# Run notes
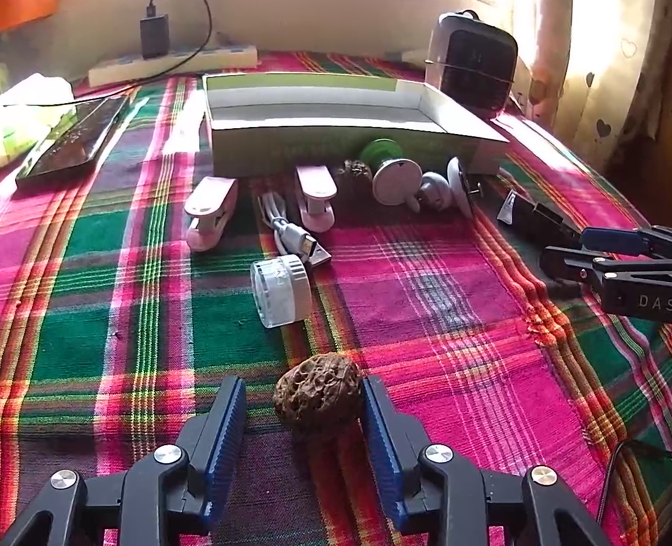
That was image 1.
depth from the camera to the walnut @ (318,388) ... 0.109m
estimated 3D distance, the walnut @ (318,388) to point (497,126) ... 0.457m
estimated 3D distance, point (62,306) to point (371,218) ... 0.178m
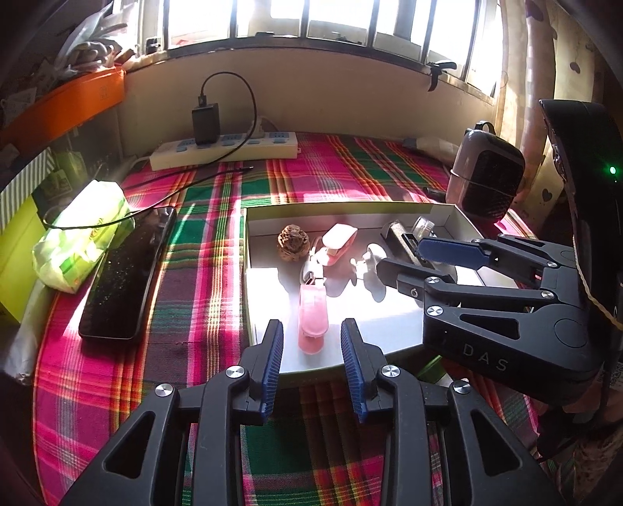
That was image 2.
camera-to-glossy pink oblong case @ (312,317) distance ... 0.148m
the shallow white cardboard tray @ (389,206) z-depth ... 0.234m
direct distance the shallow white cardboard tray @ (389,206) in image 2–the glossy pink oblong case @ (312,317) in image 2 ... 0.150m
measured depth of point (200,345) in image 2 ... 0.151m
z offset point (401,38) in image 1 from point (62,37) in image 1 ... 0.221m
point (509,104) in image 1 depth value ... 0.550m
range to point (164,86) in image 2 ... 0.311m
